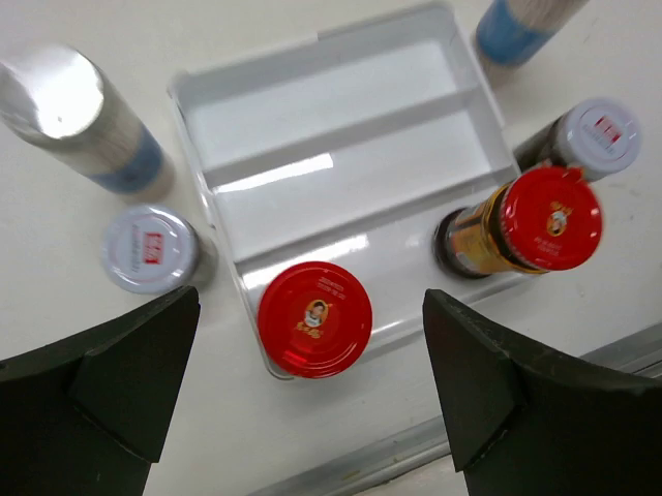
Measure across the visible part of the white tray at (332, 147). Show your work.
True size ≈ 27.7 cm
Opposite edges: (311, 40), (409, 335)
Size in pixels = √((409 − 311)² + (335 − 40)²) = 311 px
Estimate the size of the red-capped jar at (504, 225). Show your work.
True size ≈ 13.1 cm
Opposite edges: (436, 235), (601, 212)
Size in pixels = √((601 − 436)² + (235 − 212)²) = 167 px
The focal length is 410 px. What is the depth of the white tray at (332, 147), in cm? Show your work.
Distance from the camera = focal length × true size ÷ size in pixels = 410 × 27.7 ÷ 311 = 36.5 cm
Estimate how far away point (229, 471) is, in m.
0.35
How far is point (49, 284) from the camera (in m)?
0.35
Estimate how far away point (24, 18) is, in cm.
37.6
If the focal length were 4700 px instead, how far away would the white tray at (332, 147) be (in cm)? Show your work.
Distance from the camera = focal length × true size ÷ size in pixels = 4700 × 27.7 ÷ 311 = 418.6 cm
